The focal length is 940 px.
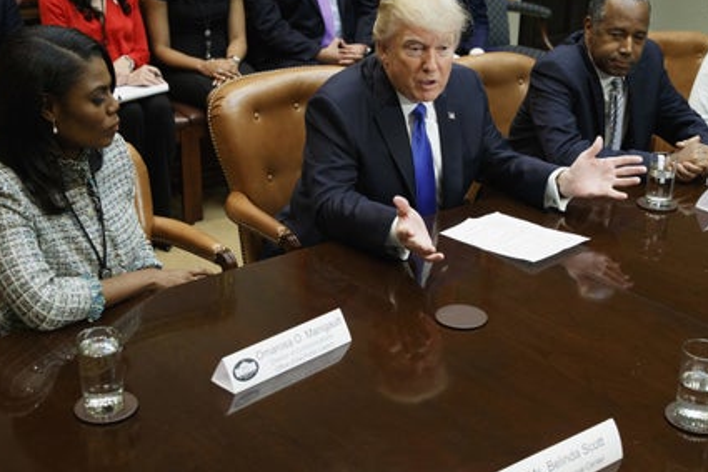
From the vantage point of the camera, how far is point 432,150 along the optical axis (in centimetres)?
229

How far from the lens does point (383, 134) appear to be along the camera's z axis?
218 centimetres

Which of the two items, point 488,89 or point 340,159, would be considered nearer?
point 340,159

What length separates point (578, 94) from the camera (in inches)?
103

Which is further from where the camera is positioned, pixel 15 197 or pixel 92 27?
pixel 92 27

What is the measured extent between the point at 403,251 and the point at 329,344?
0.40m

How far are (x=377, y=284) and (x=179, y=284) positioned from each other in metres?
0.38

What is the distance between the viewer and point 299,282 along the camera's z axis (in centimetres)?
177

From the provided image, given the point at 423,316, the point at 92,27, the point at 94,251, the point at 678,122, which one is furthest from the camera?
the point at 92,27

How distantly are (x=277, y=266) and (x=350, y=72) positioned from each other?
624 millimetres

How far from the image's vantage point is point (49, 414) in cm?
135

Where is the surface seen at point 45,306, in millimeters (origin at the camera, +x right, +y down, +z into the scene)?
(-544, 124, 1689)

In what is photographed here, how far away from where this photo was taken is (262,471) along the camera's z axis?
1.22 metres

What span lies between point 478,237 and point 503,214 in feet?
0.61

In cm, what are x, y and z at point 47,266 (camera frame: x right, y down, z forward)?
(-58, 6, 180)

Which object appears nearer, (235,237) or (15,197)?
(15,197)

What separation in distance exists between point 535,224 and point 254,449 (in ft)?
3.32

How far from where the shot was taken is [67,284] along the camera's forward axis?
173cm

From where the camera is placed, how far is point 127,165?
2.07 meters

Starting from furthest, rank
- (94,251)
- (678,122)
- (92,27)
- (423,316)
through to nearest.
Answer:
(92,27) → (678,122) → (94,251) → (423,316)

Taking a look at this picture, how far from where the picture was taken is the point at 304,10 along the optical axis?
4480 mm

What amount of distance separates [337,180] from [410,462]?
3.27 feet

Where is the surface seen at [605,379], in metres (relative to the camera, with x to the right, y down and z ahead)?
(0.39, 0.22, 1.43)
